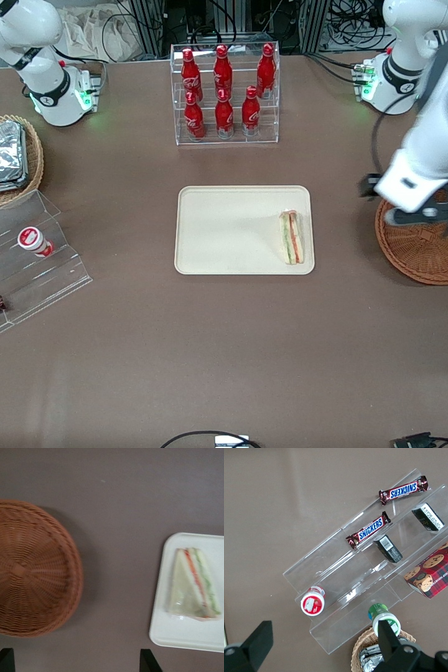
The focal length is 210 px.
- the round reddish-brown basket located at (15, 566) up/down from approach axis (gripper frame) (cm; count down as positive): -3.7
- left/right shift for the sandwich located at (194, 586) (cm; use signs: + is right): 22.9
- the round reddish-brown basket located at (15, 566) left/right of gripper: left
